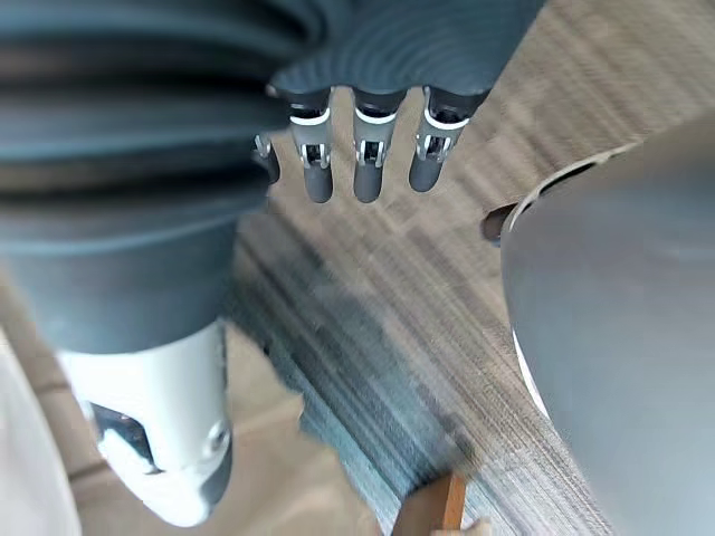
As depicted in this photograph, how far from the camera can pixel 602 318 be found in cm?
12.8

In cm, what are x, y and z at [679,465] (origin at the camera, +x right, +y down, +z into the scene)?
(10.6, 5.9, 10.5)

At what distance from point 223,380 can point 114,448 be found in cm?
2.8

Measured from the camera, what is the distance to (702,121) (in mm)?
119

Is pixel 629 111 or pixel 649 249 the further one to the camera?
pixel 629 111

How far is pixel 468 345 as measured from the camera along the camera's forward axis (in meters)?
0.692

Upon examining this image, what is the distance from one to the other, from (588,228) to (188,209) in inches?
5.90

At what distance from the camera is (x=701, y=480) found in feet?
0.325

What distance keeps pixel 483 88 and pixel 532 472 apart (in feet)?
2.625

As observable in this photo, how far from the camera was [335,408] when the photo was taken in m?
0.810

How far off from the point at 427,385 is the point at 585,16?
75.6cm

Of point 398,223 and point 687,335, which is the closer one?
point 687,335

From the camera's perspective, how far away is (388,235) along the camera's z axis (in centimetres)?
72.9

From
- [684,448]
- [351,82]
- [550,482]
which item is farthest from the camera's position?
[550,482]

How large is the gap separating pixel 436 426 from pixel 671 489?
675 millimetres

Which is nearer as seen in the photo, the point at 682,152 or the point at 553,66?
the point at 682,152

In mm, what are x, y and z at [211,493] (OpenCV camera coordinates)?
(-39, 61, 96)

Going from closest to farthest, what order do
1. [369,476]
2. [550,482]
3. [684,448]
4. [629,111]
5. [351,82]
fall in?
[351,82] → [684,448] → [629,111] → [550,482] → [369,476]

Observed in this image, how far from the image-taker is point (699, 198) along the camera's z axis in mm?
109

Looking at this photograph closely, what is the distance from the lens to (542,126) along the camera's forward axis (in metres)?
0.614

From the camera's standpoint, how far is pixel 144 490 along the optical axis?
3.36 inches

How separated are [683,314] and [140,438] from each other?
0.532ft

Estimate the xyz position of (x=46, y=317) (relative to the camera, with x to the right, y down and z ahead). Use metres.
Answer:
(-0.057, 0.007, 0.063)
